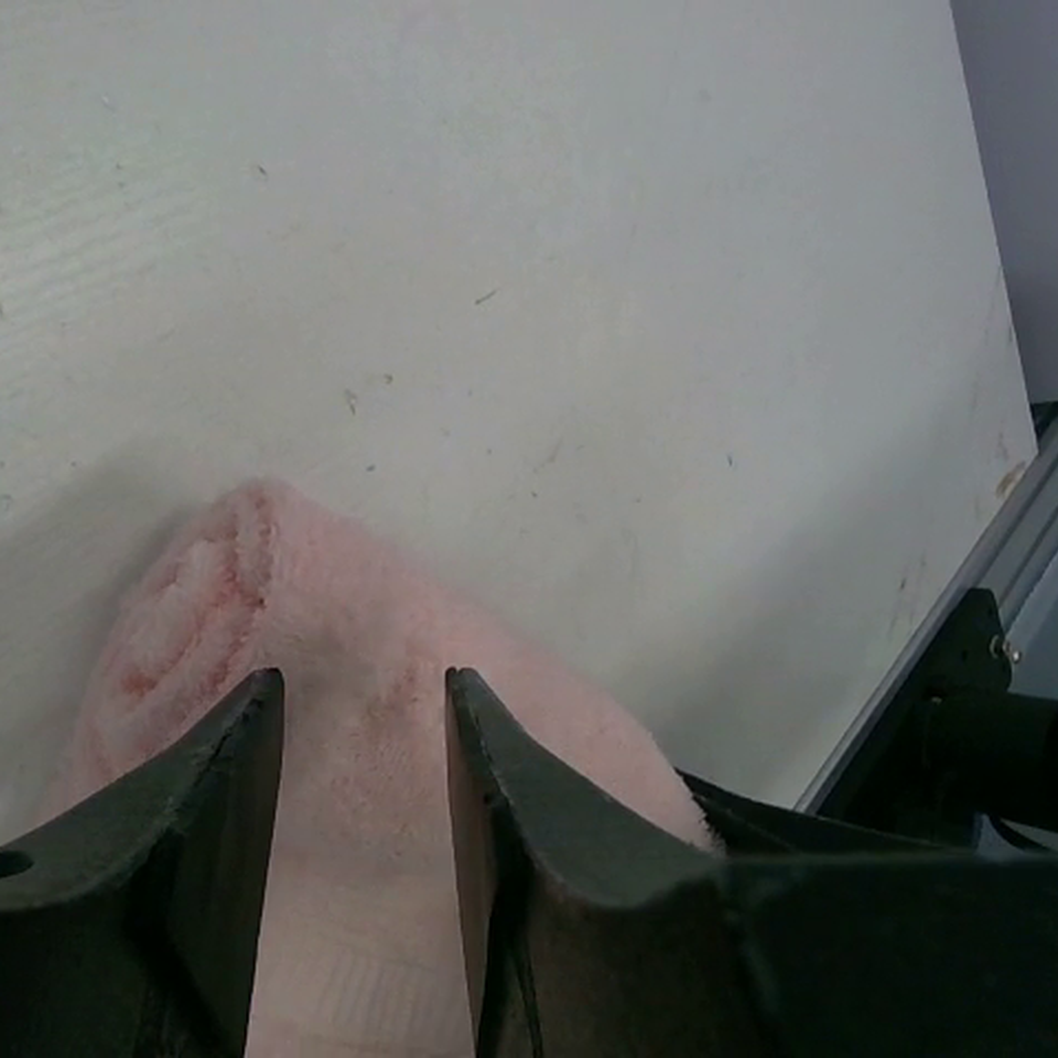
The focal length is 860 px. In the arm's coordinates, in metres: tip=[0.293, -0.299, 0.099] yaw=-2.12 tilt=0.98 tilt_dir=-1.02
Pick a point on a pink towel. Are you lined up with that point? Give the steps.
Pink towel: pixel (195, 611)
Spot straight below the gripper: (261, 649)
Offset right in the image ~ -0.010 m
Offset up in the image ~ 0.008 m
Image right, in the arm's axes = (cos(yaw), sin(yaw)) = (cos(-2.12), sin(-2.12)) = (-0.522, -0.853)
Image up, in the arm's axes = (-sin(yaw), cos(yaw)) = (0.853, -0.522)
Move = offset right * image right + offset up * image up = -0.010 * (-0.522, -0.853) + 0.008 * (0.853, -0.522) = (0.012, 0.004) m
New position = tip + move = (0.293, -0.299) + (0.012, 0.004) = (0.305, -0.295) m
Distance to move = sqrt(0.012**2 + 0.004**2) = 0.013 m
Lined up (within 0.02 m)? 0.013 < 0.02, so yes
